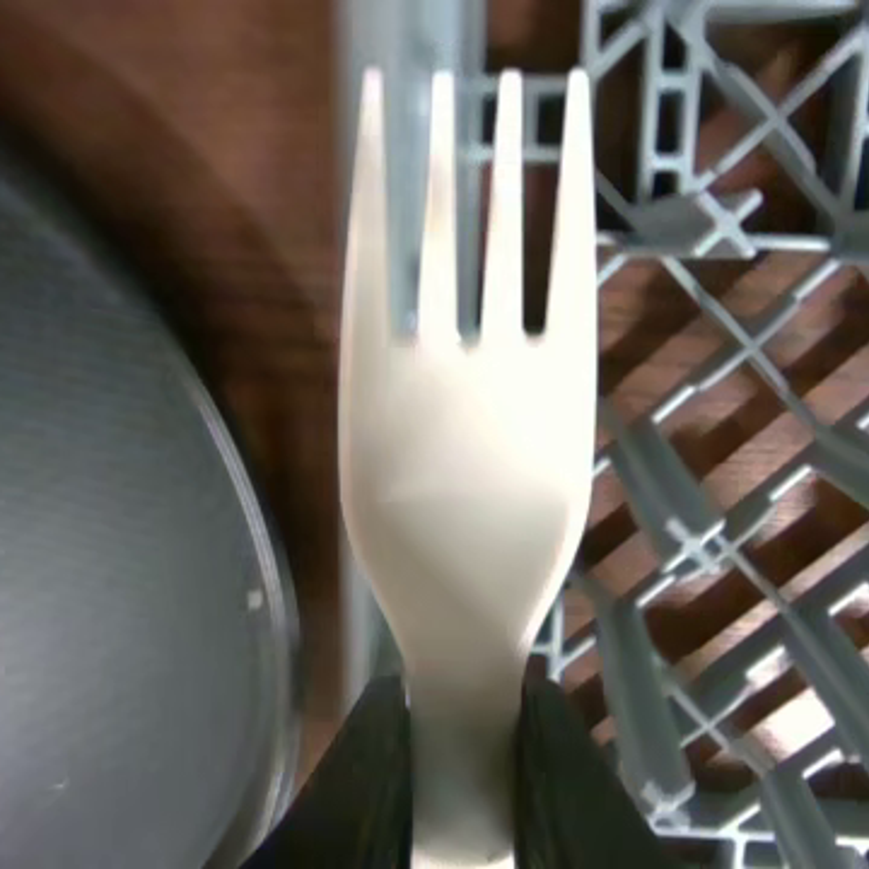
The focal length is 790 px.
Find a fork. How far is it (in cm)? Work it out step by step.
Location: (464, 406)
Edge pixels: (341, 468), (587, 468)
Apparent span = 587 - 341 = 246 px
Real span ~ 2.9 cm
Depth = focal length * real span / apparent span = 790 * 2.9 / 246 = 9.3 cm
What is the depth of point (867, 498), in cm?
17.6
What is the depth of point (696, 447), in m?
0.22
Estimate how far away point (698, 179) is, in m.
0.19
